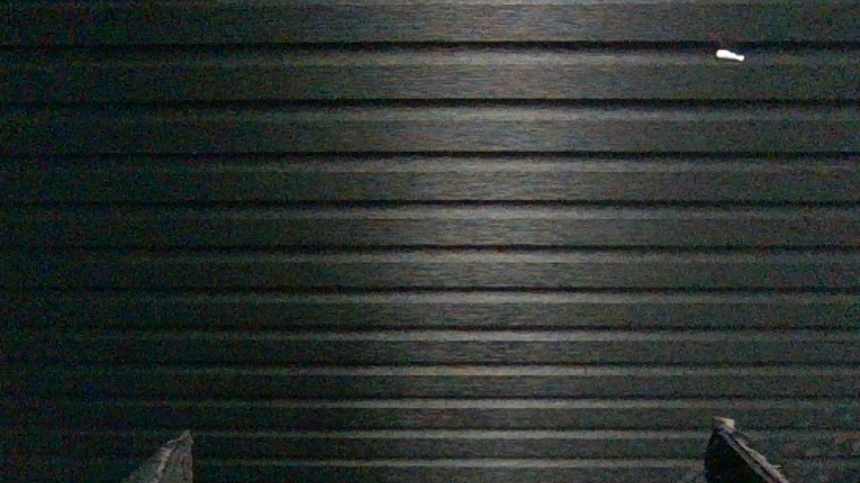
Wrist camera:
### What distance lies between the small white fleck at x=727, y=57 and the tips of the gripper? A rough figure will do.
Approximately 24 cm

